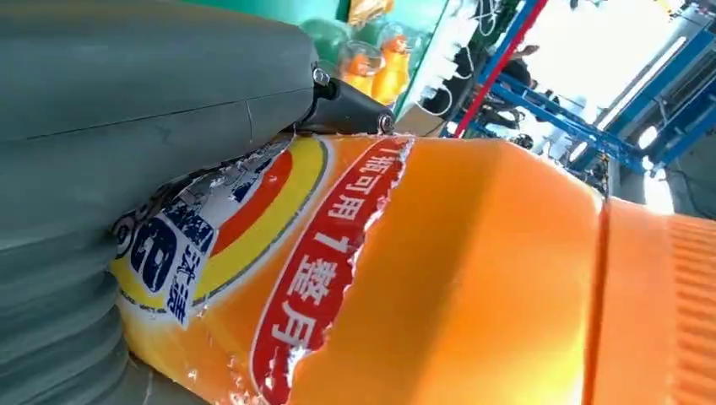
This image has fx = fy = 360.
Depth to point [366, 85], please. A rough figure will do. 48 centimetres.
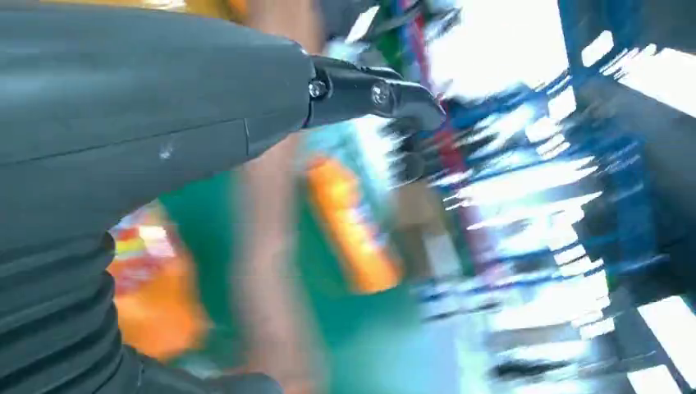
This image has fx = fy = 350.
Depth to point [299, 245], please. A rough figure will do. 49 centimetres.
